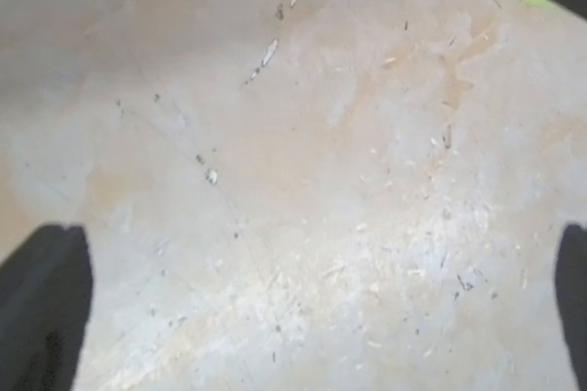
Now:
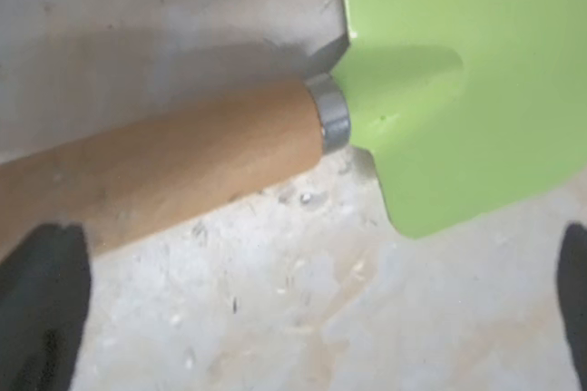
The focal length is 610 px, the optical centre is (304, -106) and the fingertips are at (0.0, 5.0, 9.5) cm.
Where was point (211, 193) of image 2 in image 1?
out of view
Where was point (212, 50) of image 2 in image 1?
out of view
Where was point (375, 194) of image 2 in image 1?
out of view
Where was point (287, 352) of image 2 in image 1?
[433, 74]
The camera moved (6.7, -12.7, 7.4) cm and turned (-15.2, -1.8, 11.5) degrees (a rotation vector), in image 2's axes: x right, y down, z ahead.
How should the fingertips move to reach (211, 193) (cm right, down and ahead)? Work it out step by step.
Match in image 1: out of view, so can't triangulate
Depth: about 14.1 cm
Right of the camera: about -2.2 cm
Down from the camera: about 6.5 cm
From the fingertips = (right, down, depth) - fingertips = (-2.2, 6.5, 14.1) - (0.0, 5.0, 9.5) = (-2.2, 1.5, 4.6) cm
Between the fingers? no
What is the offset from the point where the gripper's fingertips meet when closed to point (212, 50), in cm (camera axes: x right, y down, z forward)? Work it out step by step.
Match in image 1: out of view, so can't triangulate
Depth: about 15.7 cm
Right of the camera: about -2.4 cm
Down from the camera: about 3.7 cm
From the fingertips = (right, down, depth) - fingertips = (-2.4, 3.7, 15.7) - (0.0, 5.0, 9.5) = (-2.4, -1.3, 6.2) cm
Between the fingers? no
